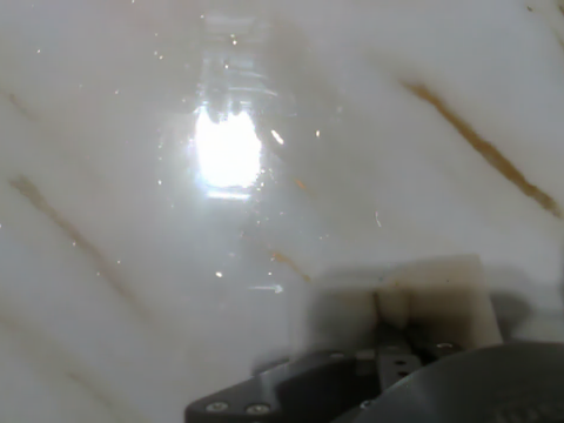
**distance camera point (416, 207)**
About 23.5 cm.

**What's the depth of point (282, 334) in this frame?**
About 23.4 cm.

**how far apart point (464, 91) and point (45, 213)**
About 19.1 cm.

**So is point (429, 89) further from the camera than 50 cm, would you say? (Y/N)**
N.

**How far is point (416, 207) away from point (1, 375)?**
About 19.3 cm.

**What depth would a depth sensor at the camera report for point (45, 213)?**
About 23.5 cm.

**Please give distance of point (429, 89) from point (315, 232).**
About 8.1 cm.

